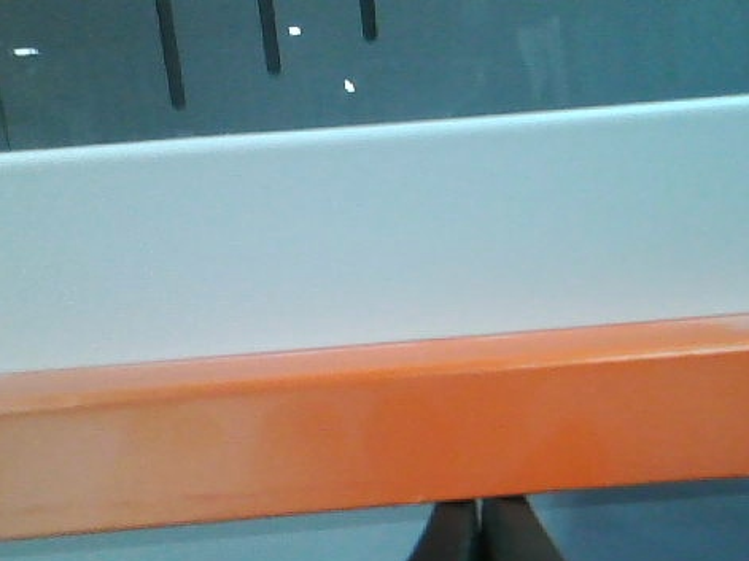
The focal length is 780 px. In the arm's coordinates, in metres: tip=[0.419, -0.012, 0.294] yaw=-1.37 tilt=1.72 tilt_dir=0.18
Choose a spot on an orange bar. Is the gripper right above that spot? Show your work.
Orange bar: at (496, 415)
Going straight down, the gripper lands at: (479, 541)
Error right in the image ≈ 0.005 m
Error up in the image ≈ -0.012 m (measured parallel to the ground, though from here the point appears above the landing spot)
Image right, in the arm's axes = (cos(yaw), sin(yaw)) = (cos(-1.37), sin(-1.37)) = (0.199, -0.980)
Image up, in the arm's axes = (-sin(yaw), cos(yaw)) = (0.980, 0.199)
Move = error right × image right + error up × image up = 0.005 × (0.199, -0.980) + (-0.012) × (0.980, 0.199) = (-0.011, -0.007) m
Target = tip + move = (0.419, -0.012) + (-0.011, -0.007) = (0.408, -0.019) m
Distance to move = √((-0.011)² + (-0.007)²) = 0.013 m
Lined up (within 0.02 m)? 0.013 < 0.02, so yes
